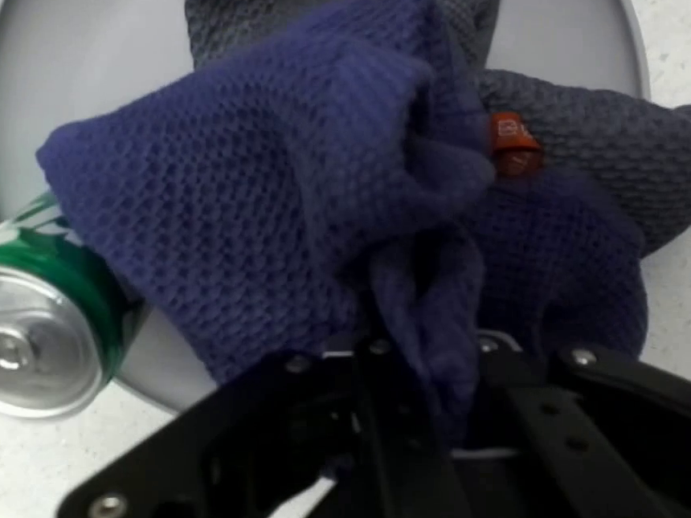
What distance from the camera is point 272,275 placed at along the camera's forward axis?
14.0 centimetres

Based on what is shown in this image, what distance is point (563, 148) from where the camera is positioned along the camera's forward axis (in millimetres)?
213

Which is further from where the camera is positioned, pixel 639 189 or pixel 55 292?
pixel 639 189

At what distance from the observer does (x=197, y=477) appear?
3.43 inches

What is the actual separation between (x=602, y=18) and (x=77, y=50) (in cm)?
19.6

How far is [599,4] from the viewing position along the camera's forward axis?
8.65 inches

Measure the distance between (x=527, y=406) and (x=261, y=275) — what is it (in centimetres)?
6.7

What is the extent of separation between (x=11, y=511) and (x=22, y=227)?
0.252 meters

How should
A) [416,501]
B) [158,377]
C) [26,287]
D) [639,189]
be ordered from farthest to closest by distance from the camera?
[158,377] > [639,189] > [26,287] > [416,501]

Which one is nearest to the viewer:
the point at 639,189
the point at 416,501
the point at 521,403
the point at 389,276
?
the point at 416,501

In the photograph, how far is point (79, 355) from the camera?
6.24 inches

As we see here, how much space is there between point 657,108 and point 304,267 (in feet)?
0.482

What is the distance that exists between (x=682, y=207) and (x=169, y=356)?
0.738 feet

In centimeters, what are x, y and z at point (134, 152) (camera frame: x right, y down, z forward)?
(-5.2, -2.6, 14.0)

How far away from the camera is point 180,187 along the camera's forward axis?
139mm

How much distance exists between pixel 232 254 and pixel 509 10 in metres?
0.152

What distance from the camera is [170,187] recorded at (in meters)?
0.139

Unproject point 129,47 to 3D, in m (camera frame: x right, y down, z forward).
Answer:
(-0.084, -0.082, 0.221)

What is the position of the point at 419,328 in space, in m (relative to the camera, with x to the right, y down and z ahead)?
(0.015, 0.015, 0.127)

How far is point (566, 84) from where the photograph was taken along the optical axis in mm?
236

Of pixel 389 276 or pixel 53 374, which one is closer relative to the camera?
pixel 389 276

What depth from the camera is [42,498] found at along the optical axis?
32.7cm

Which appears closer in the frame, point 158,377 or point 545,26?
point 545,26
